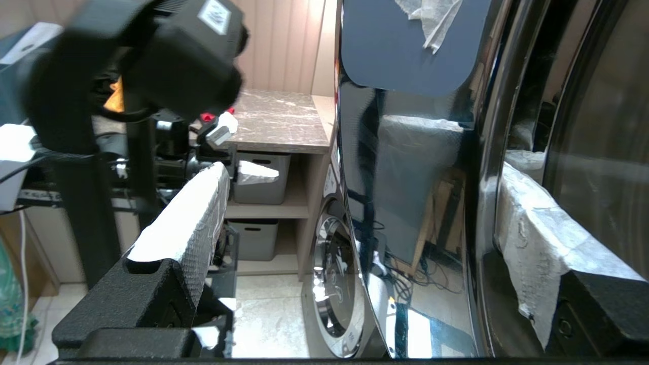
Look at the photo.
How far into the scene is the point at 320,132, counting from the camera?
The camera is 1406 millimetres from the point at 320,132.

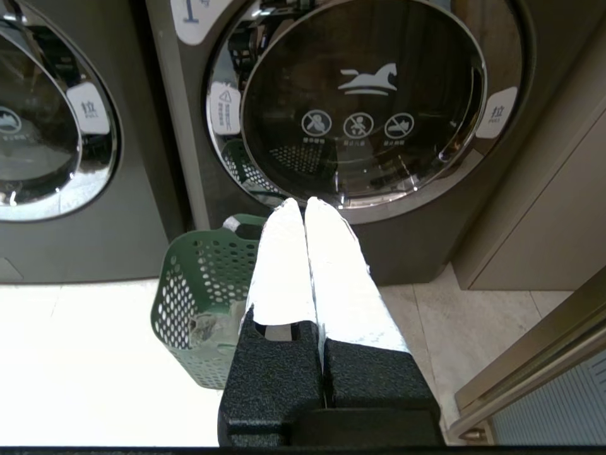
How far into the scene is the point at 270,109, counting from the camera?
The camera is 722 millimetres from the point at 270,109.

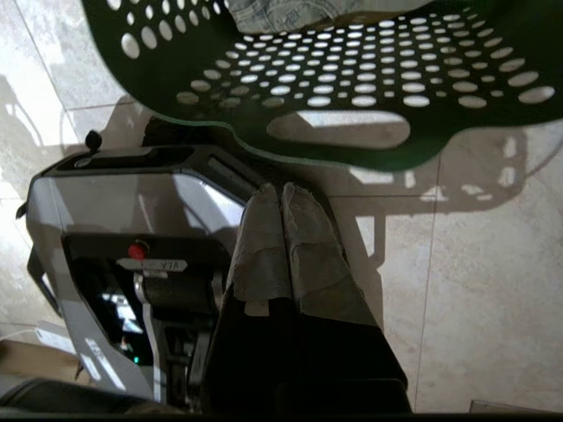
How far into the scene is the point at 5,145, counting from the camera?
The camera is 793 millimetres from the point at 5,145.

